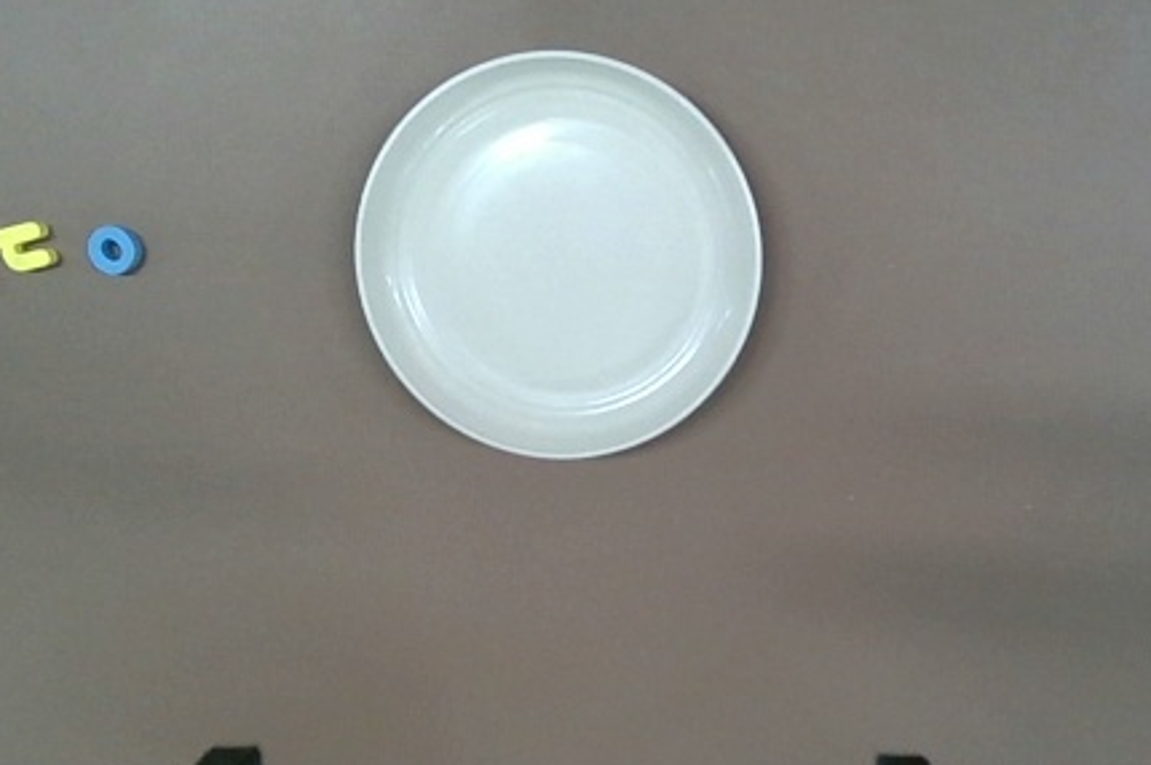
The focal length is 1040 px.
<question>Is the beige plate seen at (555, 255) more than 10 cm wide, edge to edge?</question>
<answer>yes</answer>
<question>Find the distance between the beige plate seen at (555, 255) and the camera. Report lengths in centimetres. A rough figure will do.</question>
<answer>52 cm</answer>
